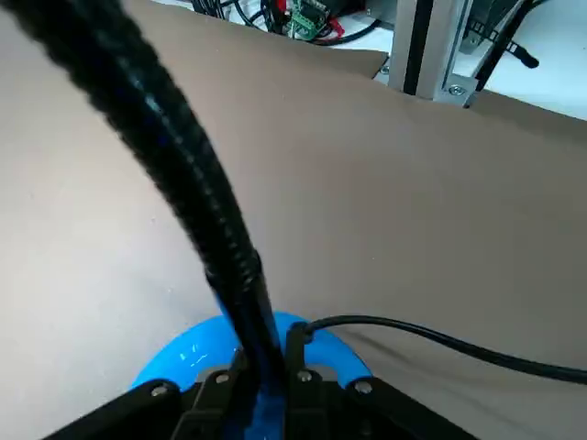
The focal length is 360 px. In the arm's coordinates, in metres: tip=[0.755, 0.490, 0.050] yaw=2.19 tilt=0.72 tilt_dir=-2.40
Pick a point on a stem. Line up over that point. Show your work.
Stem: at (166, 165)
Where the gripper would land: (275, 345)
Offset right in the picture ≈ 0.003 m
Offset up in the picture ≈ -0.006 m, after correcting for the viewing angle (in raw pixels, the point is above the landing spot)
Picture right, in the arm's axes = (cos(yaw), sin(yaw)) = (cos(2.19), sin(2.19)) = (-0.580, 0.814)
Picture up, in the arm's axes = (-sin(yaw), cos(yaw)) = (-0.814, -0.580)
Move = offset right × picture right + offset up × picture up = 0.003 × (-0.580, 0.814) + (-0.006) × (-0.814, -0.580) = (0.003, 0.006) m
Goal = tip + move = (0.755, 0.490) + (0.003, 0.006) = (0.758, 0.496) m
Distance to move = √(0.003² + 0.006²) = 0.007 m
Lined up before the move (within 0.02 m)? 0.007 < 0.02, so yes
